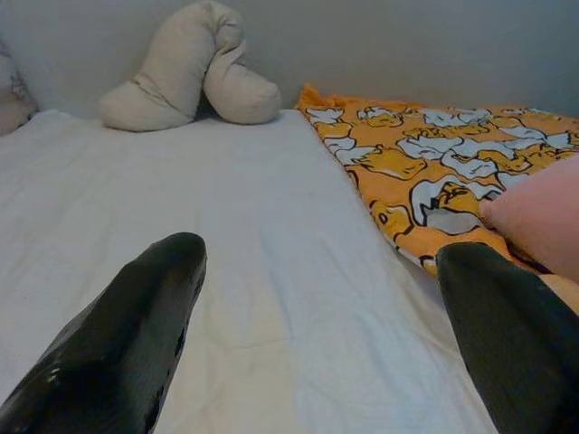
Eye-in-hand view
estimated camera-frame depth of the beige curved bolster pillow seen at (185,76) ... 92.4 centimetres.
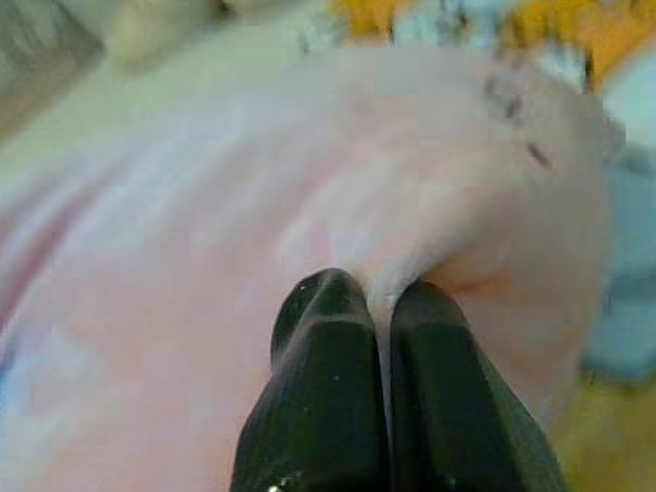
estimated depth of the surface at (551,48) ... 43.6 centimetres.
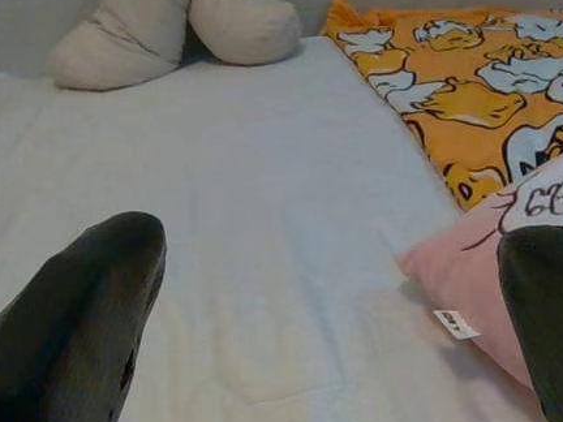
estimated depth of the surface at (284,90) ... 83.0 centimetres.
